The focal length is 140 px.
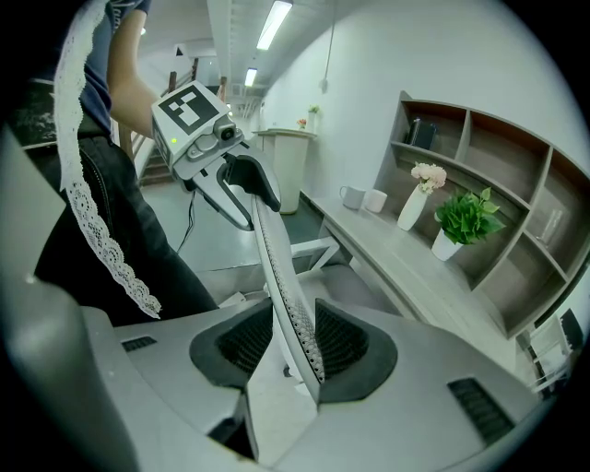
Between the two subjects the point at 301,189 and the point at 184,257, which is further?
the point at 301,189

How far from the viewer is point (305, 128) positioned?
49.62 inches

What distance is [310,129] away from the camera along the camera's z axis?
4.062ft

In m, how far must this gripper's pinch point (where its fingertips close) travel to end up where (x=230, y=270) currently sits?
0.780

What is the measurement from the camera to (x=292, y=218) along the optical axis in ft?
4.417

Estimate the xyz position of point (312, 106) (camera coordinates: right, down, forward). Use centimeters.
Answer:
(16.9, -128.7, 109.8)

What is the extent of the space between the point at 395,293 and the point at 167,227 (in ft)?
5.627

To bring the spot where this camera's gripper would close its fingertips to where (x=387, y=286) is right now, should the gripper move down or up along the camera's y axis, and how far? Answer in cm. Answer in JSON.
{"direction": "down", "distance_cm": 9.3}

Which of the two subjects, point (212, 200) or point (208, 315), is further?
point (212, 200)

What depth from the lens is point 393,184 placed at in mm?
641

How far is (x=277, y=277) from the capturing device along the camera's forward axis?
120 millimetres

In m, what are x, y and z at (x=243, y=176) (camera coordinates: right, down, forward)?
(-0.085, -0.096, 0.213)

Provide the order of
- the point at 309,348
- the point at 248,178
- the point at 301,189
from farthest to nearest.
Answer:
the point at 301,189 > the point at 248,178 > the point at 309,348

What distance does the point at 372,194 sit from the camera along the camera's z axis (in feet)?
1.925

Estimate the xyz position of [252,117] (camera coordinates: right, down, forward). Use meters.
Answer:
(-1.674, -4.558, 4.337)

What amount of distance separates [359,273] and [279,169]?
3.448 feet

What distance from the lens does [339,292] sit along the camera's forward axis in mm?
738

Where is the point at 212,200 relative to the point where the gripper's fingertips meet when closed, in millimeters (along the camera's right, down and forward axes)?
(-94, -95, 47)

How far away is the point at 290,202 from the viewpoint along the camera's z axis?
1329 mm

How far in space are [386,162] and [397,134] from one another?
0.501 ft

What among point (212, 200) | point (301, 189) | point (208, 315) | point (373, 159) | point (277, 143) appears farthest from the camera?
point (301, 189)

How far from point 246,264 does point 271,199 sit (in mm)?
721

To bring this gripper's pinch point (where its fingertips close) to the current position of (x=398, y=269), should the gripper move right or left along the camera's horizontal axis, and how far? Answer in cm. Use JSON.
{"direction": "right", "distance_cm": 29.0}

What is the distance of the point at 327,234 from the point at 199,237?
38.10 inches

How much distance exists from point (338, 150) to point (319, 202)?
72.2 cm

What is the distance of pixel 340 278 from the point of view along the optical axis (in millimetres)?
801

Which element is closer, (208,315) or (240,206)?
(208,315)
